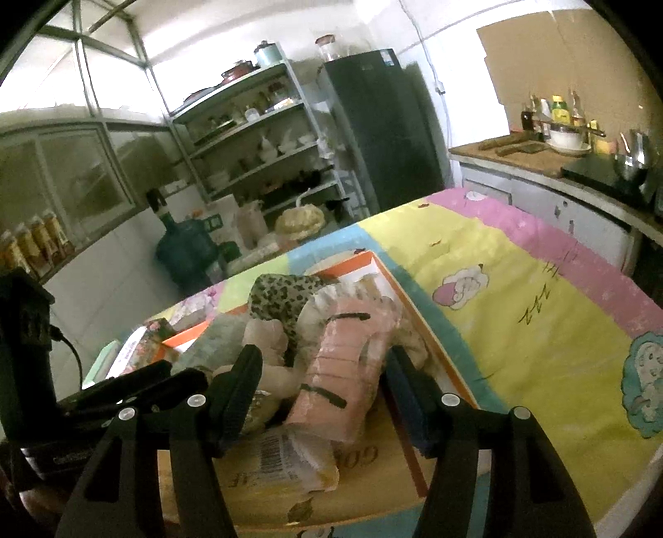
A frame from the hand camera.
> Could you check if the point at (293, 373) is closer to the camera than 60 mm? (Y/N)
N
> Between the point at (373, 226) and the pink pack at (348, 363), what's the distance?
303 mm
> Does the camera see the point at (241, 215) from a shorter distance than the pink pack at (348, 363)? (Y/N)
N
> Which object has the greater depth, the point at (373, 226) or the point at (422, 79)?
The point at (422, 79)
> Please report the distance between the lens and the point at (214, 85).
1581 mm
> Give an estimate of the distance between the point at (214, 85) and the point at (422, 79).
1739 mm
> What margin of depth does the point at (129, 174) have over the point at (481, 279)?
794 mm
